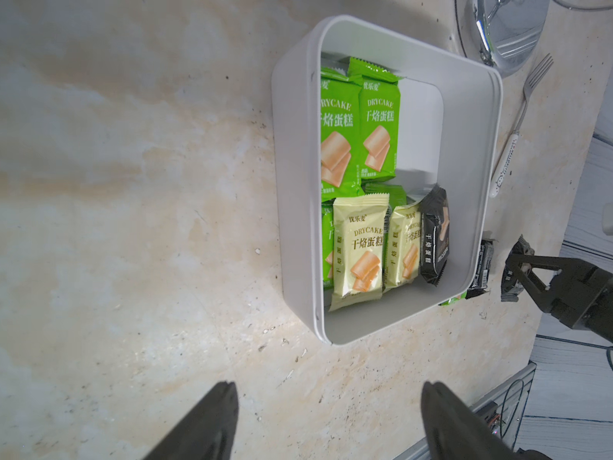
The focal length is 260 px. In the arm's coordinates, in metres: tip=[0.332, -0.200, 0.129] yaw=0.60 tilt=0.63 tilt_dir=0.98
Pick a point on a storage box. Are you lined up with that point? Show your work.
Storage box: at (449, 88)
Going straight down, the gripper lands at: (232, 280)
Offset right in the picture ≈ 0.194 m
Offset up in the picture ≈ 0.136 m
Picture right, in the arm's axes = (cos(yaw), sin(yaw)) = (cos(0.60), sin(0.60)) = (0.825, 0.565)
Picture up, in the arm's axes = (-sin(yaw), cos(yaw)) = (-0.565, 0.825)
Move = offset right × picture right + offset up × picture up = 0.194 × (0.825, 0.565) + 0.136 × (-0.565, 0.825) = (0.083, 0.222) m
Target = tip + move = (0.332, -0.200) + (0.083, 0.222) = (0.415, 0.022) m
Distance to move = √(0.083² + 0.222²) = 0.237 m
Lined up (within 0.02 m)? 0.237 ≥ 0.02, so no
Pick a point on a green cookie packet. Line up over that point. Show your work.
Green cookie packet: at (378, 96)
Going straight down, the gripper lands at: (232, 280)
Offset right in the picture ≈ 0.106 m
Offset up in the picture ≈ 0.120 m
Picture right, in the arm's axes = (cos(yaw), sin(yaw)) = (cos(0.60), sin(0.60)) = (0.825, 0.565)
Picture up, in the arm's axes = (-sin(yaw), cos(yaw)) = (-0.565, 0.825)
Move = offset right × picture right + offset up × picture up = 0.106 × (0.825, 0.565) + 0.120 × (-0.565, 0.825) = (0.020, 0.159) m
Target = tip + move = (0.332, -0.200) + (0.020, 0.159) = (0.352, -0.041) m
Distance to move = √(0.020² + 0.159²) = 0.160 m
Lined up to begin with (within 0.02 m)? 0.160 ≥ 0.02, so no
